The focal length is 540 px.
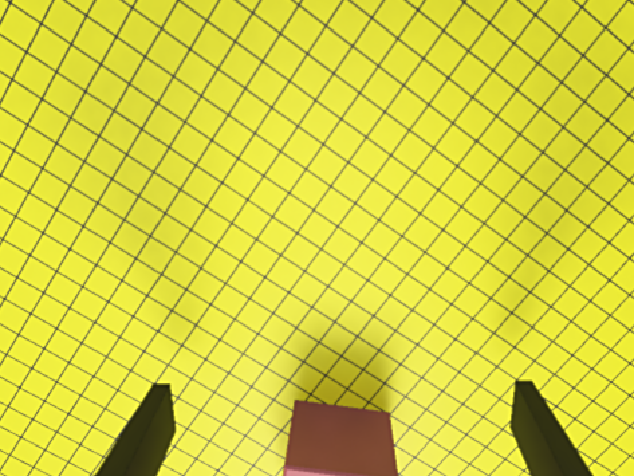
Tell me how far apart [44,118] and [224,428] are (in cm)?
11.4

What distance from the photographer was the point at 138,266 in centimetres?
17.3

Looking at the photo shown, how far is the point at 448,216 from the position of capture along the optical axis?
6.44 inches

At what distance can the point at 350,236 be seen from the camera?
167mm

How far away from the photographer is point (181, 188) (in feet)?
0.540

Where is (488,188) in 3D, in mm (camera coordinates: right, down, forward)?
(52, -15, 160)

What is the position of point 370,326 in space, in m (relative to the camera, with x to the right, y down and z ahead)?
(0.018, 0.029, 0.176)

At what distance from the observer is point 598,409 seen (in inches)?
7.17

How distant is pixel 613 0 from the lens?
0.143 meters

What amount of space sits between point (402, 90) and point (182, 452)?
143mm

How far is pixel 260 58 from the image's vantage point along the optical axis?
0.152 meters

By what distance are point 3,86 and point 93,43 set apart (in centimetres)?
2.9

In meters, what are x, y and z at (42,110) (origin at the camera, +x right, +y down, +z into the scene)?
(-0.078, -0.036, 0.160)

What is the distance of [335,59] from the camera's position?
0.496 feet

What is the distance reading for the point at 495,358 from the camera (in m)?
0.178
